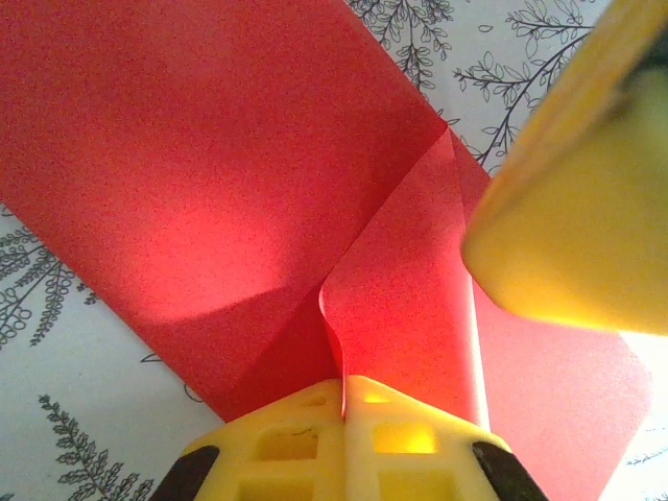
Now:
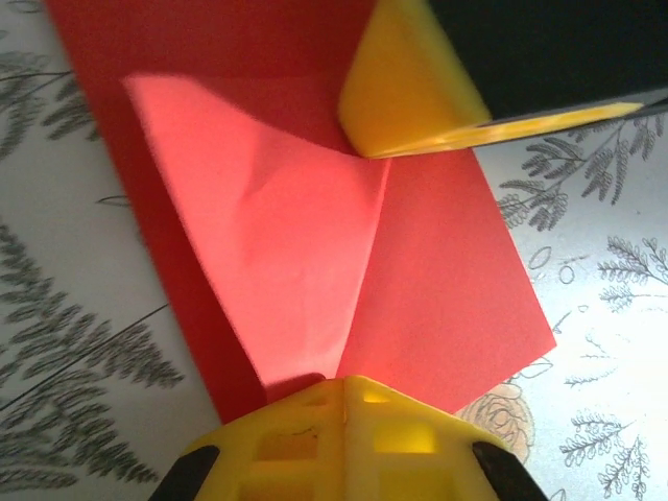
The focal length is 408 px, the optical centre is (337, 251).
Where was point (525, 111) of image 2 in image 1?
moved
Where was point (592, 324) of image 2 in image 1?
[649, 394]
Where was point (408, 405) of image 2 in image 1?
on the gripper
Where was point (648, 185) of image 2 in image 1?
out of view
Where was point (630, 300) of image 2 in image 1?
out of view
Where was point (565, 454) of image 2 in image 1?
out of view
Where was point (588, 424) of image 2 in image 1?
out of view
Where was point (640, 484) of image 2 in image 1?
out of view
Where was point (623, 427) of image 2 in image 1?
out of view
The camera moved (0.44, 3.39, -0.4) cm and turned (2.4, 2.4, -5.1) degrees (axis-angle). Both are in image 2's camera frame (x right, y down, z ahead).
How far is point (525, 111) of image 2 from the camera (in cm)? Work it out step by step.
Match in image 1: it moved, so can't triangulate
Depth by eye: about 7.3 cm
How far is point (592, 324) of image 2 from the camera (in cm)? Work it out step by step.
Match in image 1: (649, 394)
Lens distortion: small
Corrected for the turn = (649, 394) rotated by (-2.4, -2.4, 5.1) degrees = (613, 435)
Parallax in y = 435 - 324 = 111 px
Pixels from centre = 435 - 251 = 184 px
Depth = (focal length * move down - pixels from centre * move ahead) / parallax = (408 * 3.39 - 184 * (-0.4)) / 111 = (1383.12 - (-73.6)) / 111 = 1456.72 / 111 = 13.1 cm
